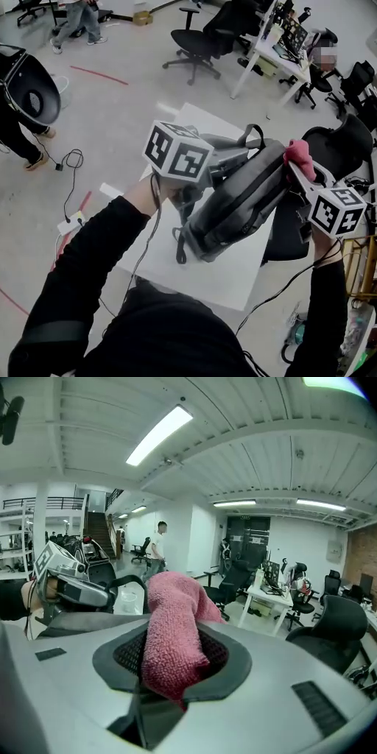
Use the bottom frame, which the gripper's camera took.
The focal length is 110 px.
<question>need distance pixel (165, 472) to pixel (238, 598)
Use centimetres. Roughly is fine. Digits only.</question>
<answer>347</answer>
<question>what is distance of pixel (208, 525) to the camera
Use centimetres. Roughly is fine. Digits only.</question>
<answer>395</answer>
<question>What's the depth to pixel (165, 472)? Use centimetres. Roughly is fine. Digits only.</question>
<answer>189</answer>
<question>What's the camera depth reading for pixel (242, 566)? Use centimetres. Roughly is fine. Digits only.</question>
<answer>207</answer>
<question>Depth check: is pixel (238, 598) in front of pixel (171, 516) from the camera's point of view? Reply YES or NO.</question>
<answer>YES.</answer>
<question>What's the distance to pixel (142, 479) from the camera position? Use centimetres. Roughly is fine. Digits only.</question>
<answer>245</answer>
<question>Tell me the distance from the camera to pixel (177, 474). Use centimetres. Roughly is fine. Digits only.</question>
<answer>227</answer>
